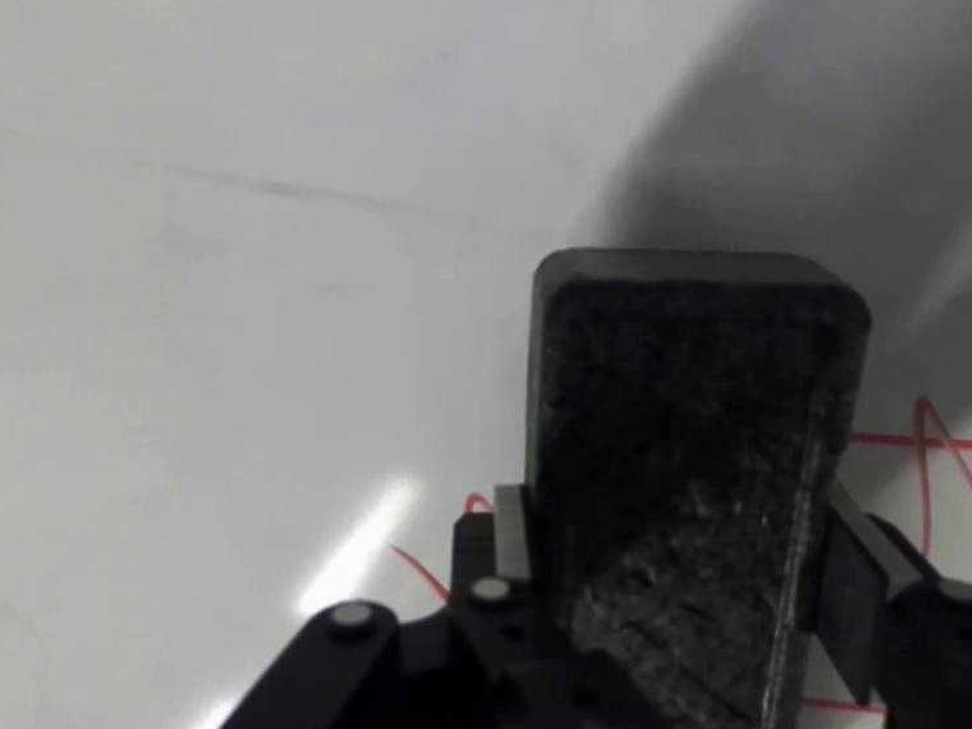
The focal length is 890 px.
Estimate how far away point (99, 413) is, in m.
0.193
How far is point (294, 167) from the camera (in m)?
0.179
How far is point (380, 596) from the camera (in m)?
0.195
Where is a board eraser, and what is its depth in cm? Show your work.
Pixel: (696, 343)
Endpoints: (527, 460), (825, 507)
Apparent span = sqrt((825 - 527)**2 + (507 - 460)**2) = 302 px
True span ~ 4.9 cm
Distance = focal length * true span / apparent span = 890 * 4.9 / 302 = 14.4 cm
